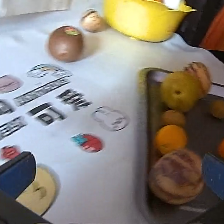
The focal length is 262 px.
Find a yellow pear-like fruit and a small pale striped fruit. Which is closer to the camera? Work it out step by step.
Yellow pear-like fruit: at (180, 91), depth ≈ 32.9 cm
Small pale striped fruit: at (93, 19), depth ≈ 51.1 cm
Depths: 32.9 < 51.1
Closer to the camera: yellow pear-like fruit
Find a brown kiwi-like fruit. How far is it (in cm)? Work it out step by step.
Position in the image: (65, 43)
Endpoints: (65, 25), (65, 62)
Span in pixels = 62 - 25 = 37 px
Actual span ≈ 5.4 cm
Depth = focal length × actual span / span in pixels = 262 × 5.4 / 37 = 38.2 cm
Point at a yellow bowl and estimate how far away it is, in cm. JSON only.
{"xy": [144, 15], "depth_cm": 50.5}
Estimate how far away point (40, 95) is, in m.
0.300
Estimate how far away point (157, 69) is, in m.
0.433
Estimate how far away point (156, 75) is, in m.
0.426
